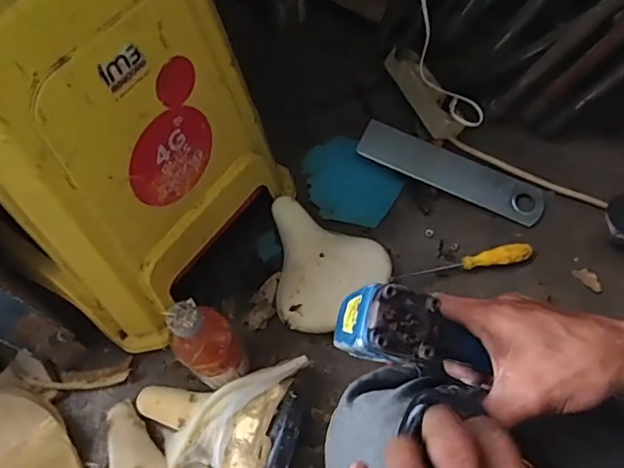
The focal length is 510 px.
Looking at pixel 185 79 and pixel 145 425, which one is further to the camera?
pixel 145 425

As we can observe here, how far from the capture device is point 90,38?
1.407 ft

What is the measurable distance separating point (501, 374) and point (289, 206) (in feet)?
1.542

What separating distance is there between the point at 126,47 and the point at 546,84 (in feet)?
2.131

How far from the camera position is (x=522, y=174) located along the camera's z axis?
844 mm

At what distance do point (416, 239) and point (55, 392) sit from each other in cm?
56.4

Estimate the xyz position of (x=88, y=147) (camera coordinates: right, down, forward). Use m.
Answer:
(-0.208, -0.080, 0.474)

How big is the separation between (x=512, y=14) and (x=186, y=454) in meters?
0.867

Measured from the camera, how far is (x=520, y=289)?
0.761 m

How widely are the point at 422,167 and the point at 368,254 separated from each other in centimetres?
18.6

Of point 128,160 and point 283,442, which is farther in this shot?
point 283,442

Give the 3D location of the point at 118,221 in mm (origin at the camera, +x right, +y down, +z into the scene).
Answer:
(-210, -14, 555)

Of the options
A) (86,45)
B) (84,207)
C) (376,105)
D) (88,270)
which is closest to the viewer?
(86,45)

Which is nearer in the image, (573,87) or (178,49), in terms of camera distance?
(178,49)

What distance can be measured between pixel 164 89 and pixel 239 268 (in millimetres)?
298

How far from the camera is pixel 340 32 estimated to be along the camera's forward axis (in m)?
1.028

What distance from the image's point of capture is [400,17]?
1016 mm

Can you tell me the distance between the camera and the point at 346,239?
75.4 centimetres

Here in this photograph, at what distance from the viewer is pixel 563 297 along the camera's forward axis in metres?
0.758

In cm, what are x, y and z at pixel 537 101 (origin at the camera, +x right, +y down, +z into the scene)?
(35.7, -20.9, 80.8)

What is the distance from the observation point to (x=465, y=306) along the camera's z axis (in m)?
0.355

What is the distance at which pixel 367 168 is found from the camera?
832mm

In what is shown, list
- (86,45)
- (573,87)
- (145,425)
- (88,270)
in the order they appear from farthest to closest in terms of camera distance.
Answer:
(573,87) → (145,425) → (88,270) → (86,45)
